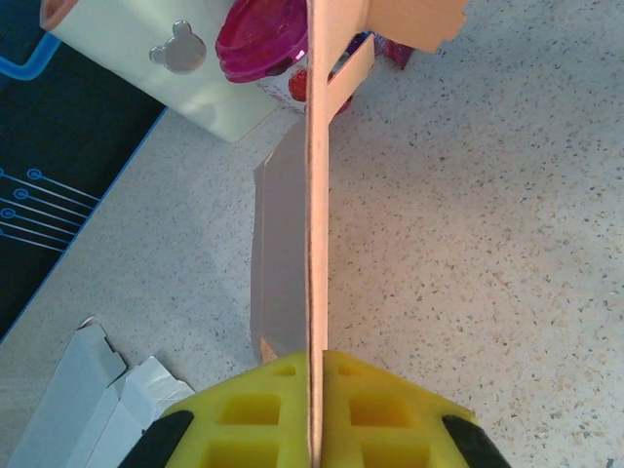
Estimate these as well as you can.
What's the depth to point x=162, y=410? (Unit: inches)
13.7 inches
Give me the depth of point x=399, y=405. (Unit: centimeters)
6.8 centimeters
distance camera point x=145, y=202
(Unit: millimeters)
517 millimeters
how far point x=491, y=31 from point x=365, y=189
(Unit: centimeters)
16.4 centimeters
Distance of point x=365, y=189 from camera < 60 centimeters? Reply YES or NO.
YES
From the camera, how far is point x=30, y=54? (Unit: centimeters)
47.0 centimeters
